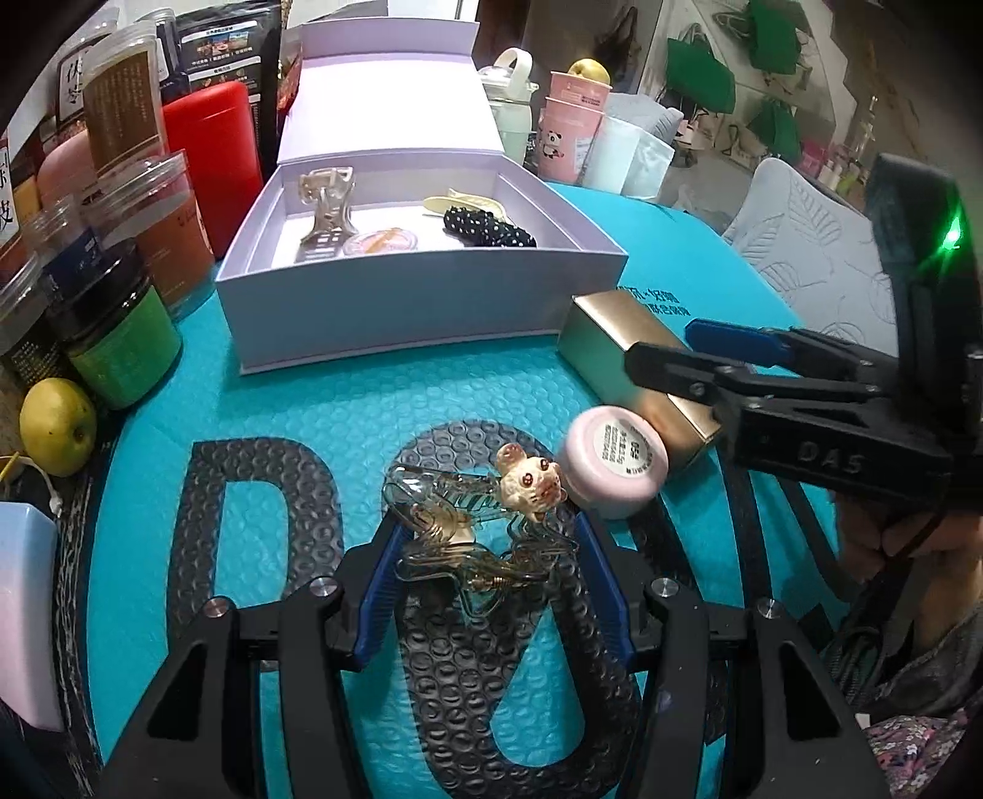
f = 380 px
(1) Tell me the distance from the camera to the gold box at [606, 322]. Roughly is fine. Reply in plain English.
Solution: Approximately 7 inches.
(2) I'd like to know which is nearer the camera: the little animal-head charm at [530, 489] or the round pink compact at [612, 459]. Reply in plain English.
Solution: The little animal-head charm sits closer.
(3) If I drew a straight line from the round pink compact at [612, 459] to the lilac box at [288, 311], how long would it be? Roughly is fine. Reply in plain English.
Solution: 6 inches or so.
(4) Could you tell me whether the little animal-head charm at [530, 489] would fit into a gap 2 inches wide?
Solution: Yes
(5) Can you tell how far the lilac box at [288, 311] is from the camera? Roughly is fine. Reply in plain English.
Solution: The lilac box at [288, 311] sits about 6 inches away.
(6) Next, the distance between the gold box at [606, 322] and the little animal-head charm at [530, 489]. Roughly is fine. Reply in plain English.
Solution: Estimated: 4 inches.
